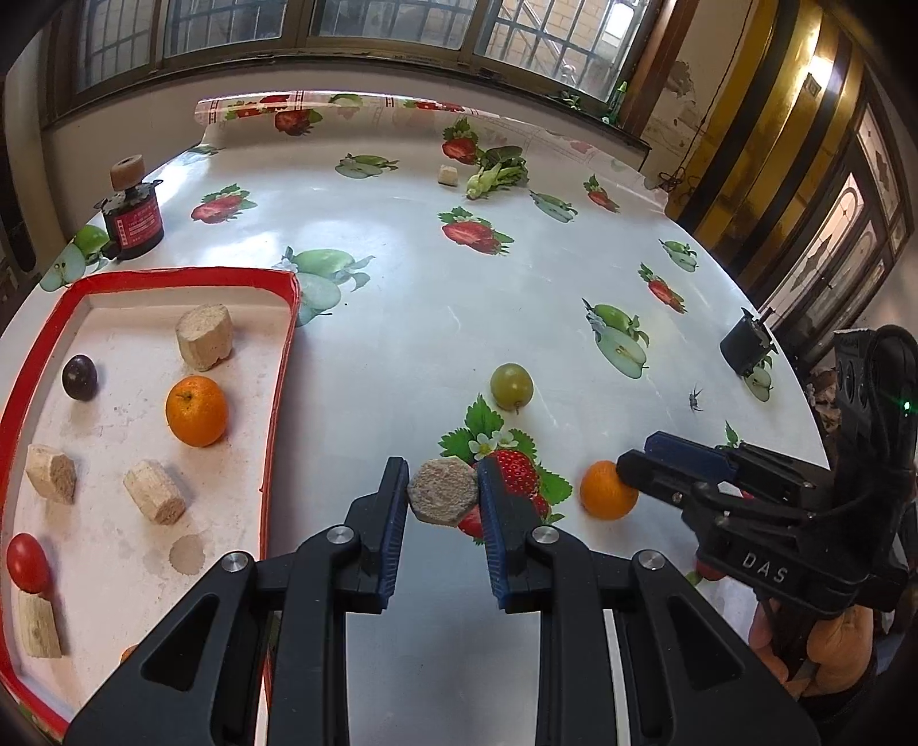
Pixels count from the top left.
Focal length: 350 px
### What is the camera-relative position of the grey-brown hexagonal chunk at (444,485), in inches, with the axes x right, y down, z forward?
0.0, 1.4, 4.4

